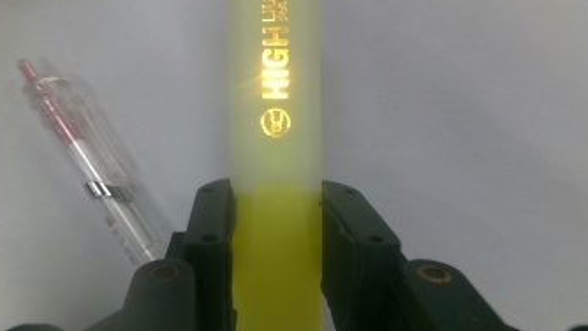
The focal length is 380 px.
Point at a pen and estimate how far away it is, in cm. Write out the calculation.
Pixel: (58, 104)
Opposite edges: (77, 168), (112, 146)
Apparent span = sqrt((112 - 77)^2 + (168 - 146)^2) = 41 px
Physical span ≈ 1.5 cm
Distance from the camera = focal length * physical span / apparent span = 380 * 1.5 / 41 = 13.9 cm
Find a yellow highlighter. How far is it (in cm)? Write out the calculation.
Pixel: (273, 2)
Opposite edges: (232, 163), (318, 161)
Apparent span = sqrt((318 - 232)^2 + (163 - 161)^2) = 86 px
Physical span ≈ 1.8 cm
Distance from the camera = focal length * physical span / apparent span = 380 * 1.8 / 86 = 8.0 cm
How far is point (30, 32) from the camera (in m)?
0.145
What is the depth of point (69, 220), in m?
0.134
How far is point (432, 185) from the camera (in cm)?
13.4
